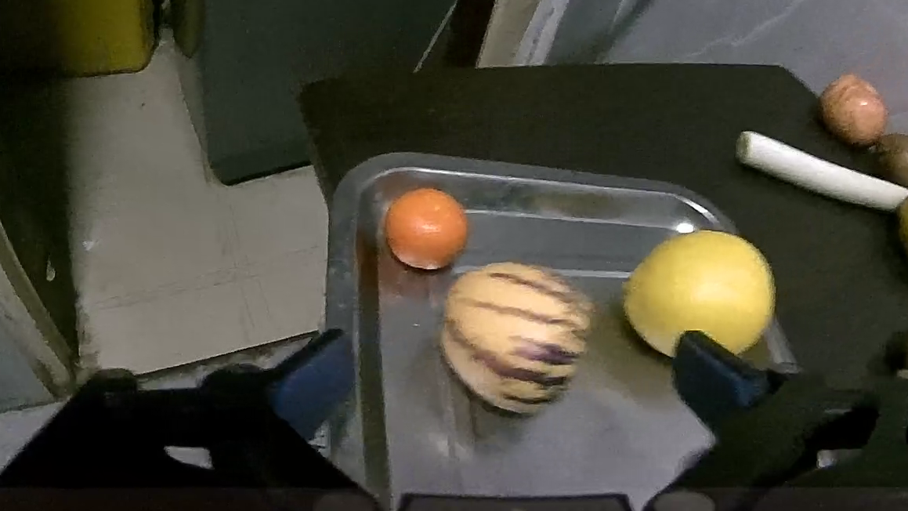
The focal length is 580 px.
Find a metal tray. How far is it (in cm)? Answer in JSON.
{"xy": [555, 187], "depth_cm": 28.8}
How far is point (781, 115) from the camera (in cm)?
46.2
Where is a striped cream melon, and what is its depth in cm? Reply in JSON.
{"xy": [516, 335], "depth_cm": 17.8}
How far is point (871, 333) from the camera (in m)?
0.307
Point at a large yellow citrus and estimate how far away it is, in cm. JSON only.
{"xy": [699, 302], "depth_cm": 21.9}
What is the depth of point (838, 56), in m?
0.504
